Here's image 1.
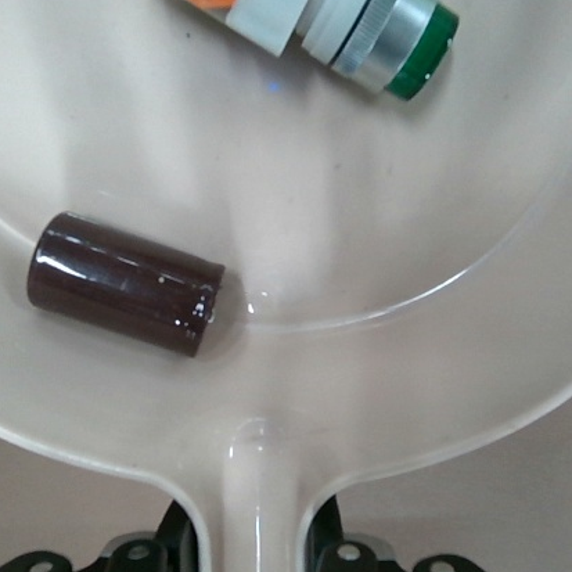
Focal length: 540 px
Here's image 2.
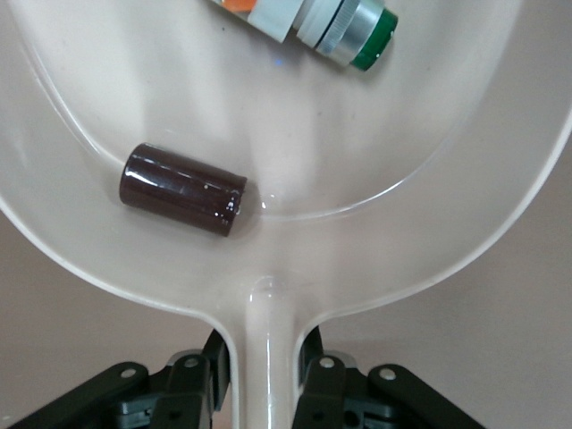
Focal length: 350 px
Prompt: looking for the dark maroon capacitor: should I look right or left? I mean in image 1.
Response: Left

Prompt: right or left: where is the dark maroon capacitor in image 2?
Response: Left

